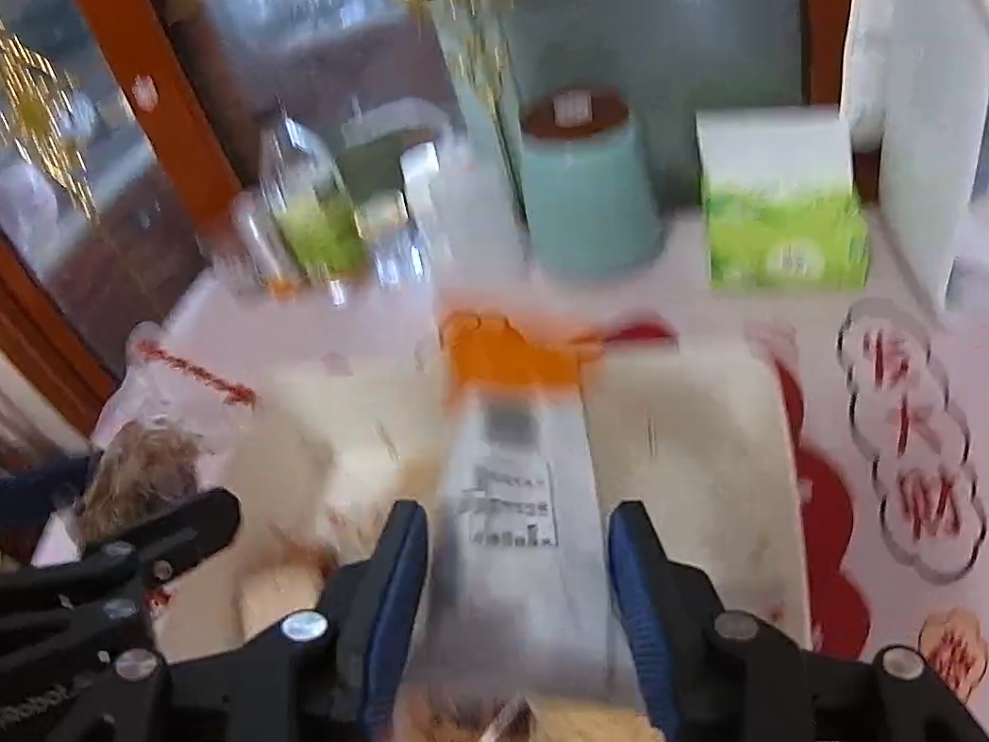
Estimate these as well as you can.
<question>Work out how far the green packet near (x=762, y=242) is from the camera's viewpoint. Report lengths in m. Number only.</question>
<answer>0.388</answer>
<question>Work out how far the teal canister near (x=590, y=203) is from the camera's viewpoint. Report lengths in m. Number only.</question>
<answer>0.421</answer>
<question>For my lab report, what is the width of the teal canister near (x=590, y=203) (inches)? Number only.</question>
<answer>3.9</answer>
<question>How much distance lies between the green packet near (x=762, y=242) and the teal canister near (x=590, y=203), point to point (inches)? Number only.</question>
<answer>5.2</answer>
